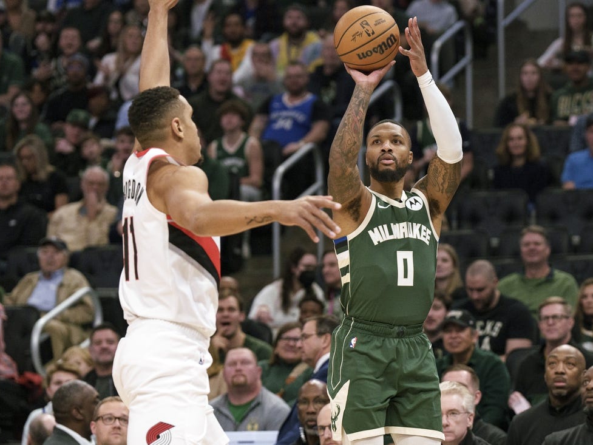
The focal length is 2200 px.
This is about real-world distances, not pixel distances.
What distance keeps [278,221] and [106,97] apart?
20.5 meters

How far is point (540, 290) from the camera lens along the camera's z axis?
62.6ft

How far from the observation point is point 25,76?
31.0 metres

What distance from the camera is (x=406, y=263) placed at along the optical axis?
32.8 ft

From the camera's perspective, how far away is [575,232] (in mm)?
21750

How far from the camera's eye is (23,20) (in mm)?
33150

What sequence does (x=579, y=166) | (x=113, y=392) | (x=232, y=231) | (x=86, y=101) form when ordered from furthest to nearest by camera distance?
(x=86, y=101) > (x=579, y=166) > (x=113, y=392) > (x=232, y=231)

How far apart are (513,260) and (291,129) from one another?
15.6ft

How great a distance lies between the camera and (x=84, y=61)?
2889 cm

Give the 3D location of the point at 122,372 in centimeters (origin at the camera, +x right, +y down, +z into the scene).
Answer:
(-69, 60, 877)

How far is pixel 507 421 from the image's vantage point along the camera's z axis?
1615 cm

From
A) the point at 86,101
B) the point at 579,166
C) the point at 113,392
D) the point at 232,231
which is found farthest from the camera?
the point at 86,101

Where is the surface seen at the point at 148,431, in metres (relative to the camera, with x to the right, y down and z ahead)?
(-0.57, 0.80, 8.48)

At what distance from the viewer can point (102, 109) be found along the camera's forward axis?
28.0m

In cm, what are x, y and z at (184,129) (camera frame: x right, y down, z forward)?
(-47, -39, 923)

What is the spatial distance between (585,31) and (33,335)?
9362mm

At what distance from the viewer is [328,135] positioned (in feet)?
79.0

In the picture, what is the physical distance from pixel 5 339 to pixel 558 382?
25.1 feet

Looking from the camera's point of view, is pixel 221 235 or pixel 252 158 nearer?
pixel 221 235

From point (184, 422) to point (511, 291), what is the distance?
11.2 metres

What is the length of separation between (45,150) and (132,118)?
1588 centimetres

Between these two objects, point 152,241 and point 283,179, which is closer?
point 152,241

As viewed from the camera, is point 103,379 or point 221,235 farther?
point 103,379
